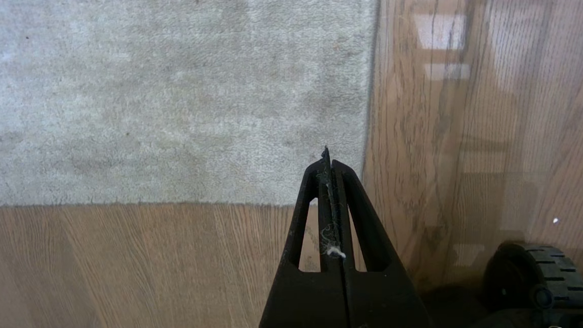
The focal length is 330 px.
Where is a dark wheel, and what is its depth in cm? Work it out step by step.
Pixel: (529, 267)
Edge pixels: (483, 275), (580, 274)
Size in the image = sqrt((580 - 483)^2 + (275 - 274)^2) = 97 px
Real size ≈ 13.6 cm
Distance = focal length * real size / size in the image = 330 * 13.6 / 97 = 46.3 cm
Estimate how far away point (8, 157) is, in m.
0.495
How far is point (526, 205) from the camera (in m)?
0.505
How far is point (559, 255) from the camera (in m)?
0.450
